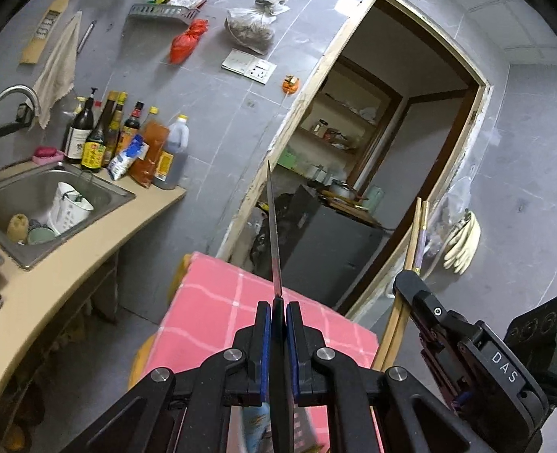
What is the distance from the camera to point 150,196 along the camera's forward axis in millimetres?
636

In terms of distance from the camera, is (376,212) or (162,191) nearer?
(162,191)

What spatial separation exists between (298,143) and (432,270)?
161.1cm

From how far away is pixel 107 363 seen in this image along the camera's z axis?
0.682 meters

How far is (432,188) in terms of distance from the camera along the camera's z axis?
2.997 ft

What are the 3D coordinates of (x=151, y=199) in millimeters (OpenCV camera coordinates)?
(-373, -87, 622)

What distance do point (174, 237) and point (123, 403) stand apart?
3.008 ft

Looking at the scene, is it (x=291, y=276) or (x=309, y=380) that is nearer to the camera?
(x=309, y=380)

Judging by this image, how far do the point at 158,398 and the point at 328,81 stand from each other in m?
2.317

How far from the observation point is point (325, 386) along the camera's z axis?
63mm

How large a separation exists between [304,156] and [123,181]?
68.20 inches

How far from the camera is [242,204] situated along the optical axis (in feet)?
2.836

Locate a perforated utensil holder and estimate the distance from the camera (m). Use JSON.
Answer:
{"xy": [304, 434], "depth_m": 0.135}

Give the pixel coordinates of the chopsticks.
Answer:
(418, 231)

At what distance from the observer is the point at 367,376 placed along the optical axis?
0.064 m

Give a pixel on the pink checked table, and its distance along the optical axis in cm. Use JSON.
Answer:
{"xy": [220, 308], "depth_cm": 37.1}

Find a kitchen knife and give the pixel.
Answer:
(274, 231)

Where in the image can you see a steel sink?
[44,204]

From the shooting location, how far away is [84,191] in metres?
0.513

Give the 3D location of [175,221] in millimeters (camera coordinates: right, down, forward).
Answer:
(-403, -26, 858)

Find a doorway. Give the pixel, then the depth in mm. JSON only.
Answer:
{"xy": [388, 166], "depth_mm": 1708}

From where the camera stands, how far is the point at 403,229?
1009 mm
